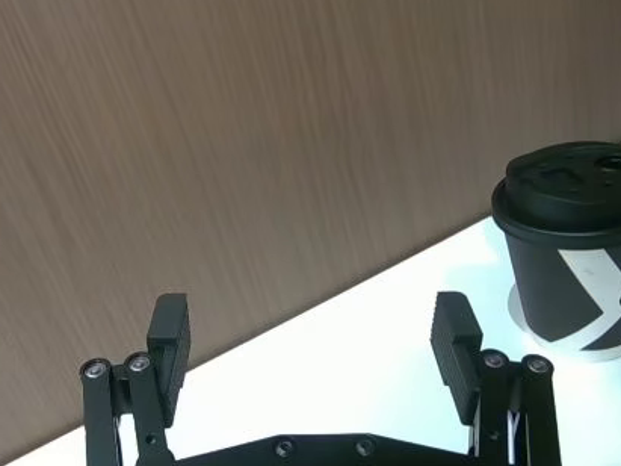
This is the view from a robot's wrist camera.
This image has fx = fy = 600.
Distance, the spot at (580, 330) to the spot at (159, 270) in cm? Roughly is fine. 26 cm
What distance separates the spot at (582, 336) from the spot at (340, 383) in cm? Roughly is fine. 14 cm
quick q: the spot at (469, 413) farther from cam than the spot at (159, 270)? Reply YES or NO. NO
